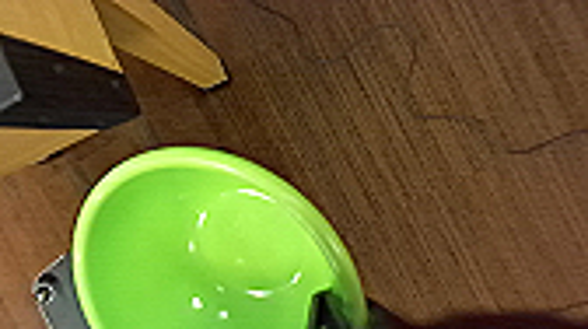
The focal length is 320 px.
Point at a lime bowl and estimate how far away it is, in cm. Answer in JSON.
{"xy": [211, 250], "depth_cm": 17.6}
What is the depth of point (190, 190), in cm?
17.0
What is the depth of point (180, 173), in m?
0.165
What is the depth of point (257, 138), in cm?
97.8
